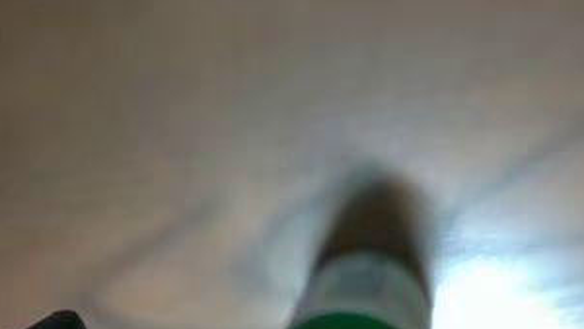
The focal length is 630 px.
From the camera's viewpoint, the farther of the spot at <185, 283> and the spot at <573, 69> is the spot at <185, 283>.
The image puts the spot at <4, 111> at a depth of 34.4 centimeters.
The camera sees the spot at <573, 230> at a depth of 28.5 centimeters.
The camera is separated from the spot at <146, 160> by 33.1 centimeters.
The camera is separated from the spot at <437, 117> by 28.9 centimeters.
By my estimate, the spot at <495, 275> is 29.9 centimeters from the camera.
